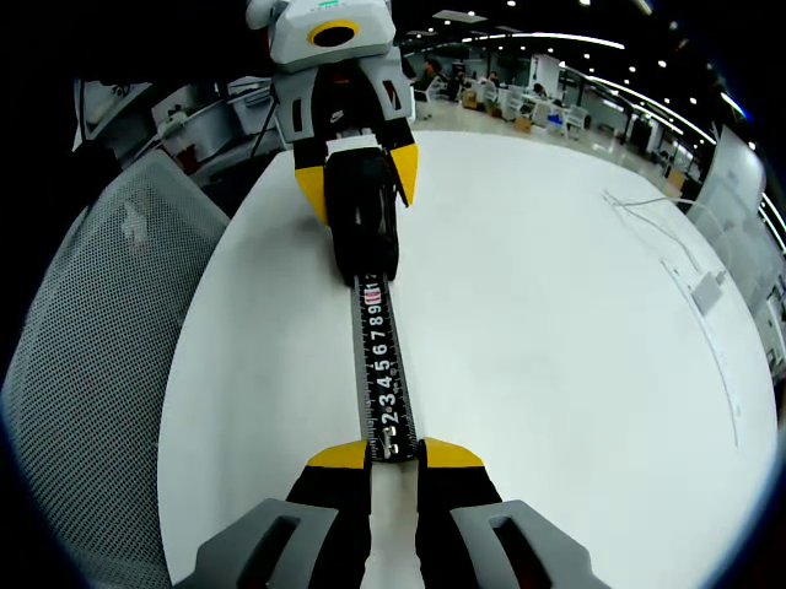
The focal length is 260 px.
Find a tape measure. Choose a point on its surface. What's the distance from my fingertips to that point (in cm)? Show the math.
Where the fingertips would meet: pixel (403, 431), depth ≈ 12.5 cm
Tape measure: pixel (391, 436), depth ≈ 11.6 cm
Ahead = object depth − fingertip depth = 11.6 − 12.5 = -0.9 cm
Right of the fingertips ≈ -0.6 cm
Down from the fingertips ≈ -0.2 cm
Total distance = √(ahead² + right² + down²) = √((-0.9)² + (-0.6)² + (-0.2)²) = 1.1 cm
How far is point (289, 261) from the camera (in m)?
0.207
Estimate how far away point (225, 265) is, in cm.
21.4
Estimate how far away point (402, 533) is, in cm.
9.3
